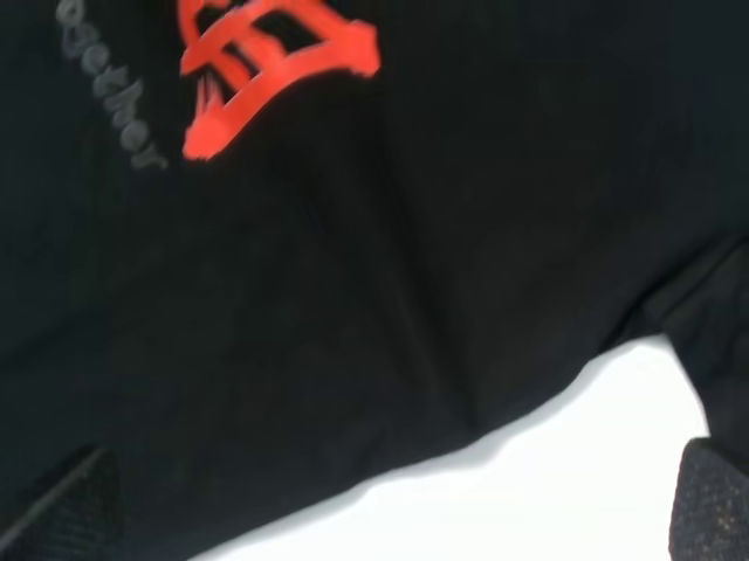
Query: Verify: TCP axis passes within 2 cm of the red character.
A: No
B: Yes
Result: A
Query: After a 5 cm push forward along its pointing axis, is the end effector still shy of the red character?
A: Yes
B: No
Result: A
